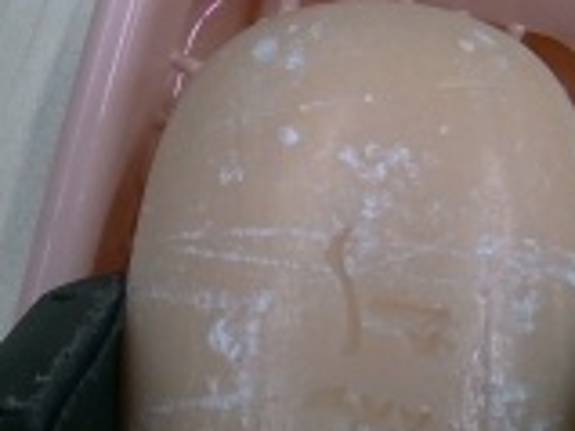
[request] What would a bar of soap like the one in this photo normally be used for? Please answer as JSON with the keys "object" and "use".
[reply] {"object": "bar of soap", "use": "washing hands or the body"}
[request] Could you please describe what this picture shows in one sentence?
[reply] A close-up of a worn, beige, rounded object that looks like a bar of soap, with white marks on its surface, resting in a pink holder with a dark gripper part at the lower left.
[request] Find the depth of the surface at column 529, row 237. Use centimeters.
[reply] 7.9 centimeters
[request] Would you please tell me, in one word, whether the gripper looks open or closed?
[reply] Open
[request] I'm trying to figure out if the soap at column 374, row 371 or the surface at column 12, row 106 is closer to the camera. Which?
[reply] The soap at column 374, row 371
